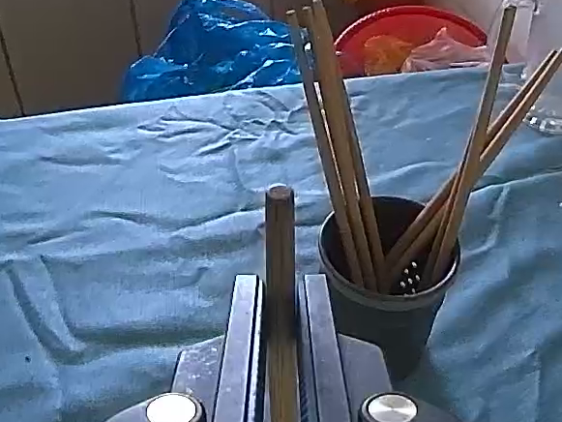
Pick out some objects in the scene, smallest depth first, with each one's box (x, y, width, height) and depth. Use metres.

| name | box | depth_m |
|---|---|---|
| dark gray cup | [318, 196, 143, 184] | 0.319 |
| white plastic bag | [402, 26, 88, 47] | 1.033 |
| red plastic basket | [336, 5, 151, 70] | 1.058 |

